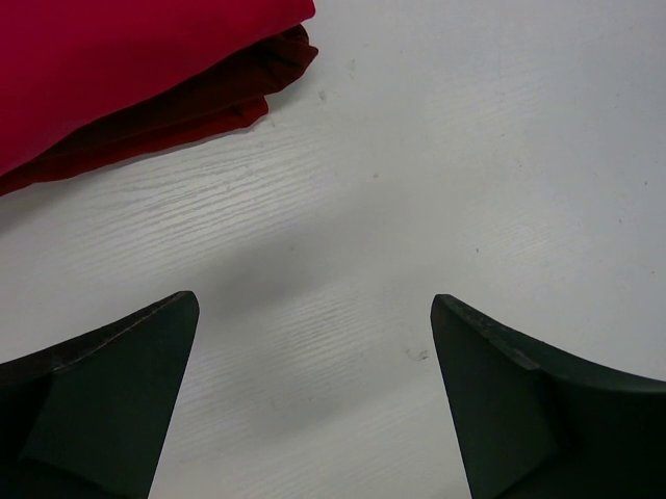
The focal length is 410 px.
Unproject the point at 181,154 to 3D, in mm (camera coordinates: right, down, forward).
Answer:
(-89, -62, 246)

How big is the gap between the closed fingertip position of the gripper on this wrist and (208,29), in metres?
0.12

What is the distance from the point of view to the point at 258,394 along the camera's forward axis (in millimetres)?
263

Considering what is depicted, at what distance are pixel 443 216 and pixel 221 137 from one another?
0.16m

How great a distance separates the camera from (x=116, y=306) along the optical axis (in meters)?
0.24

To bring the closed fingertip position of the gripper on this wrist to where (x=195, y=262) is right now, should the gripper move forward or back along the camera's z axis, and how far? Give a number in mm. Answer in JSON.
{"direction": "forward", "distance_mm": 101}

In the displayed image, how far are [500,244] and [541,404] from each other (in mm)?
240

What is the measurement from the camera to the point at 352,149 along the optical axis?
0.27 meters

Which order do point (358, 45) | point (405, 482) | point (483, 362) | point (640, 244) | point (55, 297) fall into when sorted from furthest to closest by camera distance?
point (640, 244) > point (405, 482) > point (358, 45) > point (55, 297) > point (483, 362)

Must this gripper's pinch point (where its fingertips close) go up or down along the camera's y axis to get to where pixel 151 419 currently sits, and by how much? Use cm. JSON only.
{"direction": "down", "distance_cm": 2.9}

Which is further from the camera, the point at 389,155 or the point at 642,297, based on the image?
the point at 642,297

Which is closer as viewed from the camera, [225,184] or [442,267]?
[225,184]

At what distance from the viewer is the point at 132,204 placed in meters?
0.24

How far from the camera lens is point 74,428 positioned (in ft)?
0.26

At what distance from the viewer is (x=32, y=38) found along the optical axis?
150 mm

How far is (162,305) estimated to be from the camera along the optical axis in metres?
0.13

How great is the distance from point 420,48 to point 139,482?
0.943ft

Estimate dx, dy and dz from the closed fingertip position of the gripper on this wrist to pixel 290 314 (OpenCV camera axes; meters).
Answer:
(-0.019, 0.021, 0.116)

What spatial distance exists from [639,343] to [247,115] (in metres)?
0.35

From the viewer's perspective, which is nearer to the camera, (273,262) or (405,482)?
(273,262)

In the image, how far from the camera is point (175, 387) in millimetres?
132

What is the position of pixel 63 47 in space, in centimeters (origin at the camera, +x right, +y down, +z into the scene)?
(-10.0, -7.9, 15.2)

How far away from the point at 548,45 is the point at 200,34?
261 millimetres

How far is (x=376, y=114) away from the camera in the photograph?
0.890 ft

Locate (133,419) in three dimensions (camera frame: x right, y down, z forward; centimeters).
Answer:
(-5.0, 4.2, 10.3)

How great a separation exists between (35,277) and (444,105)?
0.28 m

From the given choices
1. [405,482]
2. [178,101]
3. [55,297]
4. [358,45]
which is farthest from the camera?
[405,482]
